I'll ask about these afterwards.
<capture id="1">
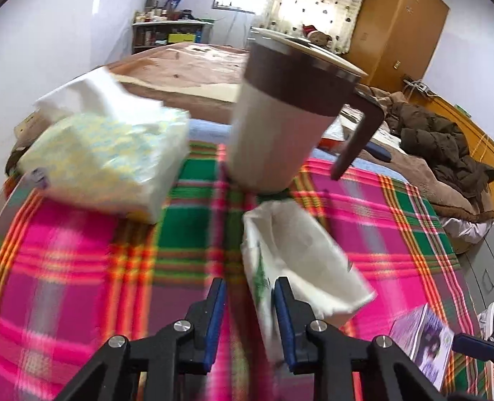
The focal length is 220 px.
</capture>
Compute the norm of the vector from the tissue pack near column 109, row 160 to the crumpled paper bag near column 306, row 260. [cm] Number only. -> 13
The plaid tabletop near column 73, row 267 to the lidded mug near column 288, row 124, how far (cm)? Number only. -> 18
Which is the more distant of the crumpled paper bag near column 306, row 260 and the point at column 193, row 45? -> point at column 193, row 45
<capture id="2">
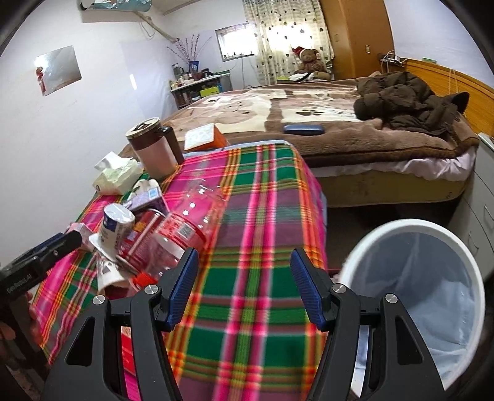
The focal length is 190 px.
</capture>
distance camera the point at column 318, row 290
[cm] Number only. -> 7
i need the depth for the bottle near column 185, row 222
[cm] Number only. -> 20
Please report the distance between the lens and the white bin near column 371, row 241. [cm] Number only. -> 18
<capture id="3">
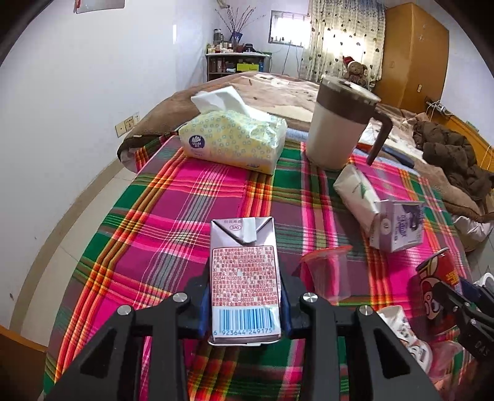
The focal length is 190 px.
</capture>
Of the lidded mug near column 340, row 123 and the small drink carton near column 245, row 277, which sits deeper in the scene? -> lidded mug
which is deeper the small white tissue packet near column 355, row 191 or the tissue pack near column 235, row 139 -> tissue pack
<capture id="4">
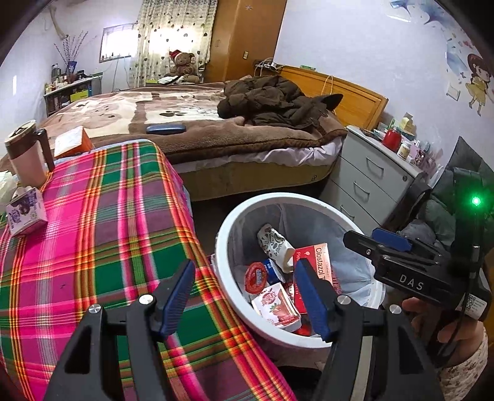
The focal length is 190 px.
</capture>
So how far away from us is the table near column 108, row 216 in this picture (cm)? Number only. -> 21
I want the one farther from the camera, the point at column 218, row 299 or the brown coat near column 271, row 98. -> brown coat near column 271, row 98
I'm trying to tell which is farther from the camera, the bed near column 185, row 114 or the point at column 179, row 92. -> point at column 179, row 92
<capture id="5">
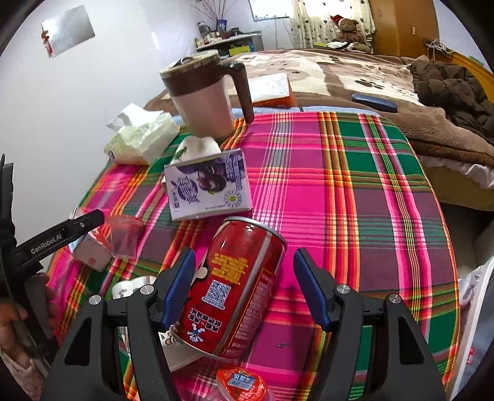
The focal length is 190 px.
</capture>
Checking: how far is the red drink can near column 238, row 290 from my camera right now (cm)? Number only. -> 9
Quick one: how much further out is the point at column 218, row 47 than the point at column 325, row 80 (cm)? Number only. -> 113
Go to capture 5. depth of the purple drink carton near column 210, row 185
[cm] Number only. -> 15
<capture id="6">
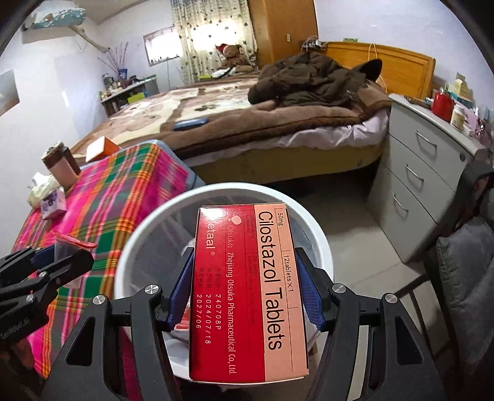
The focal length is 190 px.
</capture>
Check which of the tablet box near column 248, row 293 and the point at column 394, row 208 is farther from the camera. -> point at column 394, row 208
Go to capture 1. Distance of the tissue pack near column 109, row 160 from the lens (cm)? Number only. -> 12
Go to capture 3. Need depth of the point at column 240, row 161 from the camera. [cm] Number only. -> 23
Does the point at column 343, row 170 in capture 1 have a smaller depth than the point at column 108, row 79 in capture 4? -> yes
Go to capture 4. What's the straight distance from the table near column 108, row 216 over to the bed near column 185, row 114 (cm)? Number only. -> 74
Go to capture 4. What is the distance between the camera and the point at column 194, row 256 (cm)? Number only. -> 20
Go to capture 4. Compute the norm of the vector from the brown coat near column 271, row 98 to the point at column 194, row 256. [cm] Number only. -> 82
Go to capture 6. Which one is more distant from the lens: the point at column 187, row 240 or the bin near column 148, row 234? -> point at column 187, row 240
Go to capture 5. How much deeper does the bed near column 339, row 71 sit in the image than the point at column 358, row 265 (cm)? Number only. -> 52
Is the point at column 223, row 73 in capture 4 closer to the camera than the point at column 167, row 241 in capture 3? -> no
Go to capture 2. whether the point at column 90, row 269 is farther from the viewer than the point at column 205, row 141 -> no
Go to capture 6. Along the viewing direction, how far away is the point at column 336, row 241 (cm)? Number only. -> 72
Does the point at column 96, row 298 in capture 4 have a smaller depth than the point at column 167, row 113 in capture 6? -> yes
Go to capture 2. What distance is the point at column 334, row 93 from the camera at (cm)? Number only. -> 102
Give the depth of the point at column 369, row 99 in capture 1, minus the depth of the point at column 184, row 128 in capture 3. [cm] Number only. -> -8
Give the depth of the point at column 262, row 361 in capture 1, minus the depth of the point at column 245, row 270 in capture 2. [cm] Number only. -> -10
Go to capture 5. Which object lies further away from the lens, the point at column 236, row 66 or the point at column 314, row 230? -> point at column 236, row 66
